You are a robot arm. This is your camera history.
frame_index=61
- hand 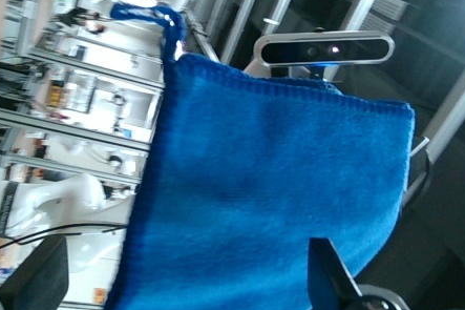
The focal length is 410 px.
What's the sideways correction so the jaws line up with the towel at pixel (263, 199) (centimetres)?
Right: 3.0 centimeters.
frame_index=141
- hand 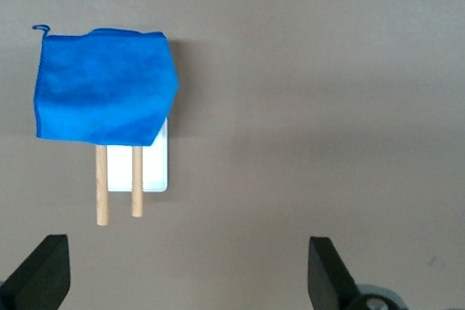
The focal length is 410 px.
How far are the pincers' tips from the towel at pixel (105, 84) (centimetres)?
34.6 centimeters.
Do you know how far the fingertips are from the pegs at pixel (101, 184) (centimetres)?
38.1 centimeters.
